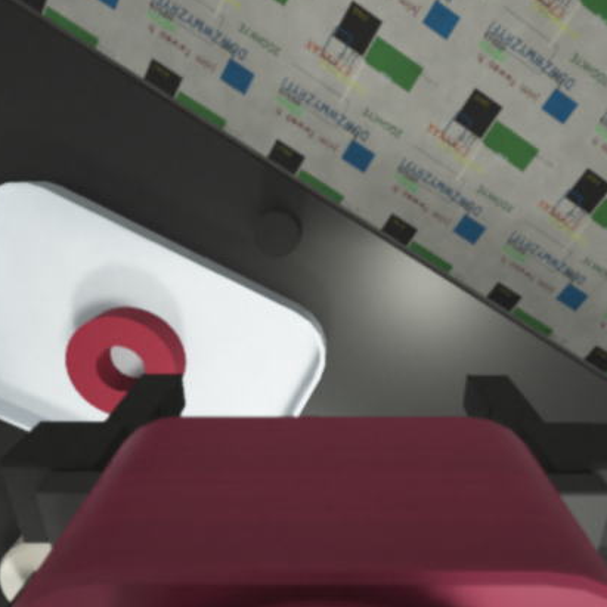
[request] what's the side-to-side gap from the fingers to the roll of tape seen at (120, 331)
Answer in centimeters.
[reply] Close to 12.6 centimeters to the left.
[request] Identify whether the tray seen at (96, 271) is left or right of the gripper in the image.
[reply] For the tray seen at (96, 271), it's left.
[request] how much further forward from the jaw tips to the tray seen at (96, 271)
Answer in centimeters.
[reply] About 14.1 centimeters.
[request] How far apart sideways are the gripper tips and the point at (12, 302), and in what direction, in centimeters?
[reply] That's 20.5 centimeters to the left.
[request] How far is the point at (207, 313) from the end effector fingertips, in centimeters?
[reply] roughly 15.9 centimeters
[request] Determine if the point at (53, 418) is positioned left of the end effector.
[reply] Yes.
